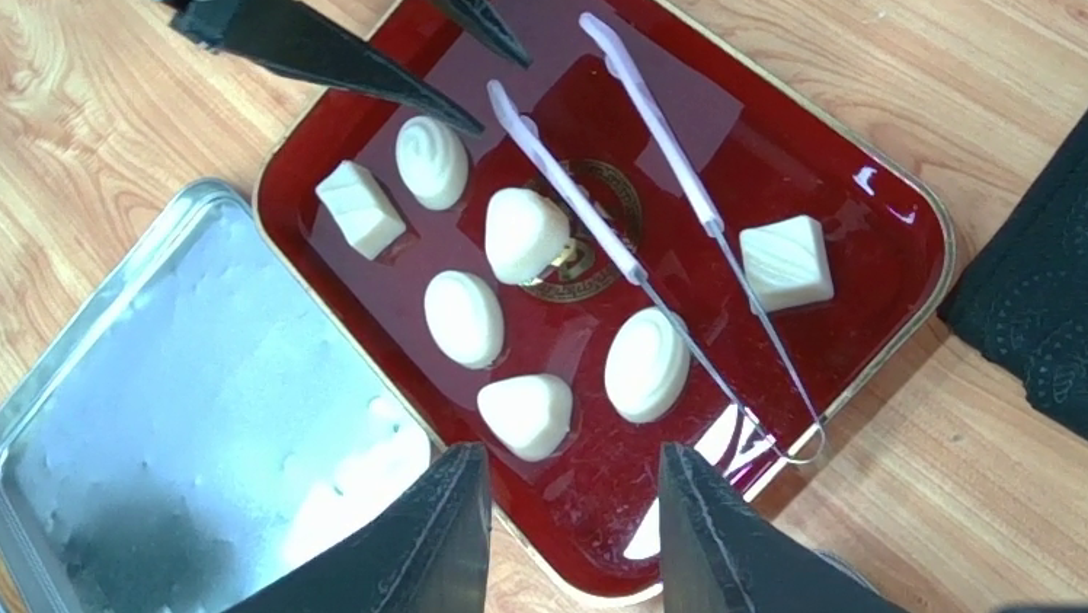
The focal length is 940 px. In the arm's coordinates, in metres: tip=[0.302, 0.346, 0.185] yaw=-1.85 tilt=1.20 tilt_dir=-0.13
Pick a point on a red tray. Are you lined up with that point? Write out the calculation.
Red tray: at (781, 163)
Where the gripper would land if lowered vertically: (758, 548)
Error right in the image ≈ 0.016 m
Error up in the image ≈ 0.128 m
Image right, in the arm's axes = (cos(yaw), sin(yaw)) = (cos(-1.85), sin(-1.85)) = (-0.276, -0.961)
Image up, in the arm's axes = (-sin(yaw), cos(yaw)) = (0.961, -0.276)
Move = error right × image right + error up × image up = 0.016 × (-0.276, -0.961) + 0.128 × (0.961, -0.276) = (0.119, -0.051) m
Goal = tip + move = (0.302, 0.346) + (0.119, -0.051) = (0.421, 0.295) m
Distance to move = √(0.119² + (-0.051)²) = 0.129 m
Lined up (within 0.02 m)? 0.129 ≥ 0.02, so no
